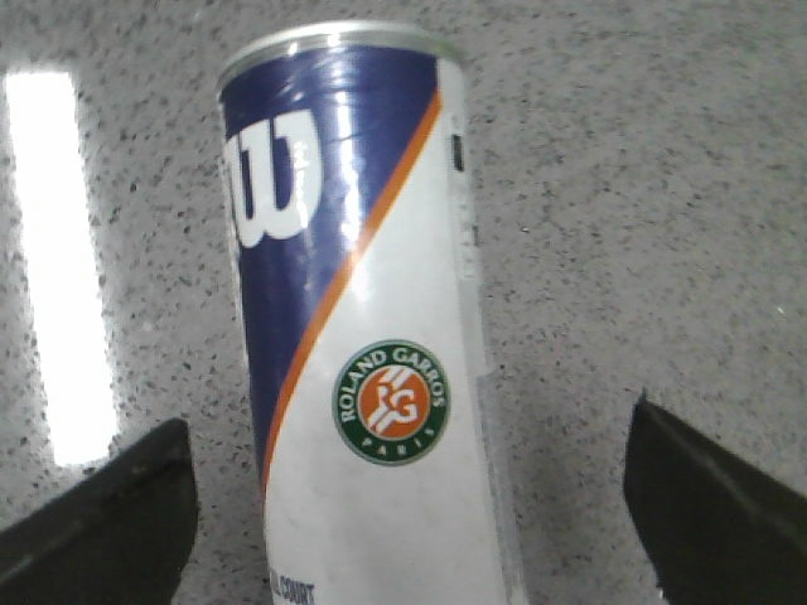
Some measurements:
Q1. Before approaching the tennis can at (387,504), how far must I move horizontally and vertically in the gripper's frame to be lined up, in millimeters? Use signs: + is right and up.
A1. (-6, -30)

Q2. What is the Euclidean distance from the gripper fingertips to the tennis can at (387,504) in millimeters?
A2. 39

